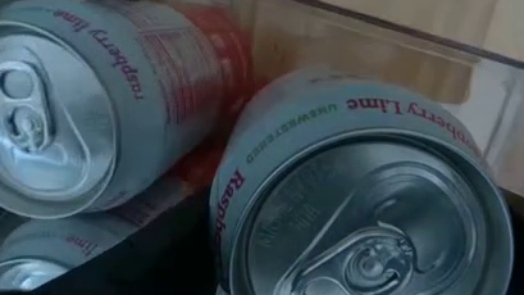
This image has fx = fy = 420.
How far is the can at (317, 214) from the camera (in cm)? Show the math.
Real span ≈ 6.0 cm
Endpoints: (212, 214), (507, 214)
Span in the image = 507 - 212 = 295 px
Distance from the camera = focal length × real span / span in the image = 420 × 6.0 / 295 = 8.5 cm
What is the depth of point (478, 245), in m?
0.085
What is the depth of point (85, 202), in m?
0.117
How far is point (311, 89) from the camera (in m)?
0.096
